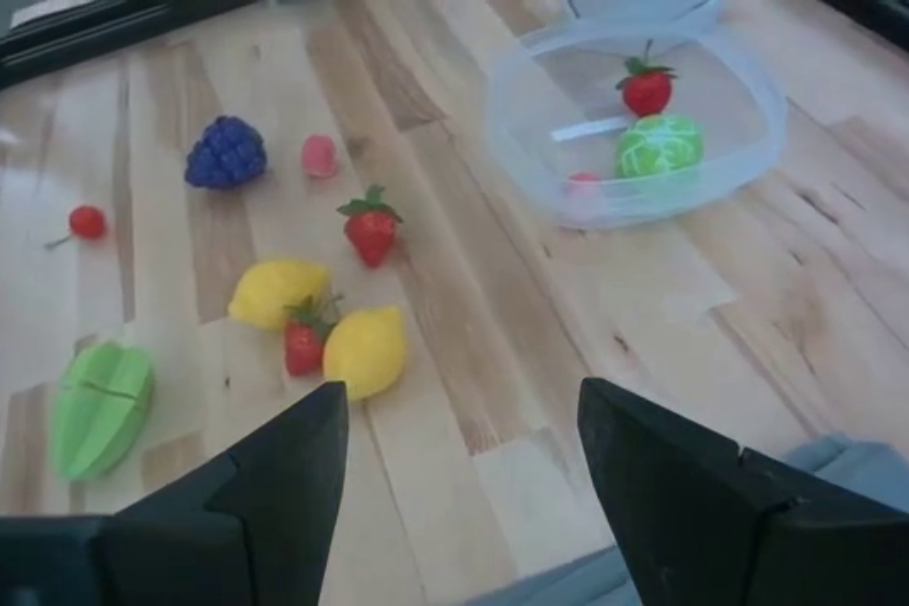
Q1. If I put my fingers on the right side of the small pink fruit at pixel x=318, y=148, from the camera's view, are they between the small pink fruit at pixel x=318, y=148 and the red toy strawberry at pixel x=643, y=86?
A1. Yes.

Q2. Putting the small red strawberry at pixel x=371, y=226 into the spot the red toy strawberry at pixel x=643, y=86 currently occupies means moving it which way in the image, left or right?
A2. Right.

